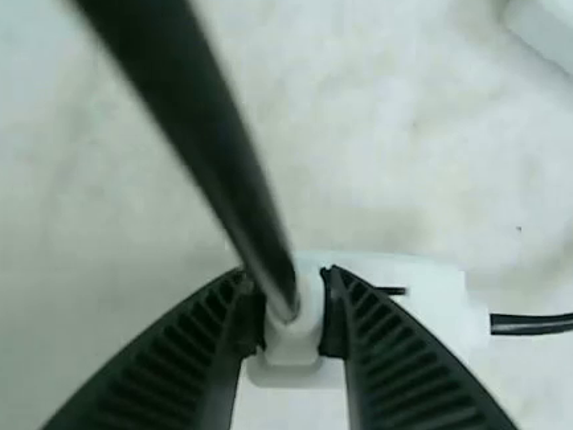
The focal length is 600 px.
Prompt: How much larger is the depth of the white socket block at (421, 286) than that of the surface at (446, 349) (centimeters)? Digits only.
Response: 4.1

Prompt: How far is the surface at (107, 80) from me, looking through this camera (centimeters)? Digits only.
Response: 15.7

Prompt: Depth estimate for the surface at (176, 199), please. Use centimeters. Digits only.
Response: 15.5

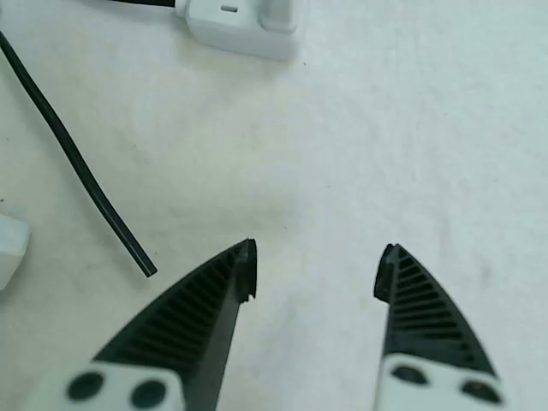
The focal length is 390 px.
Prompt: How far is the white plug at (241, 26) from me, looking through this camera (centimeters)? Digits only.
Response: 16.9

Prompt: Depth estimate for the surface at (60, 342), please. Use centimeters. Digits only.
Response: 17.0

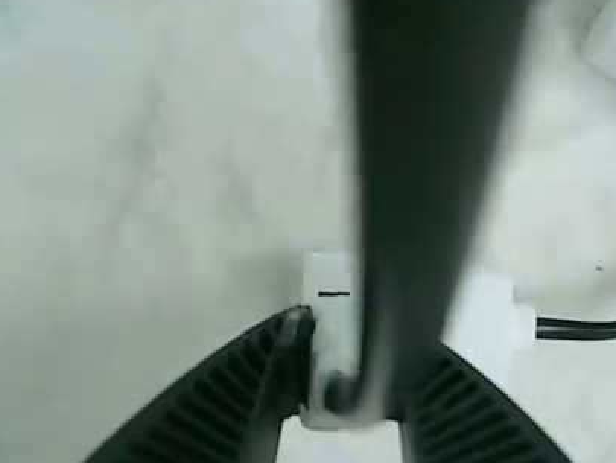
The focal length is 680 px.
Prompt: How far is the surface at (286, 392) from me, looking through this camera (centimeters)? Digits only.
Response: 11.7

Prompt: Depth estimate for the surface at (320, 344), please. Use centimeters. Digits only.
Response: 12.4

